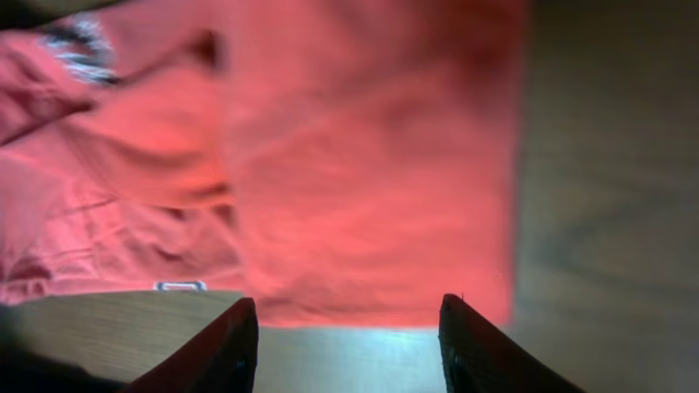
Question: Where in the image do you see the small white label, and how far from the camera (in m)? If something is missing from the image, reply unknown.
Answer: (179, 286), 0.25 m

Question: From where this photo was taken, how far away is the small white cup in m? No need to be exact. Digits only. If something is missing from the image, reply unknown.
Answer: unknown

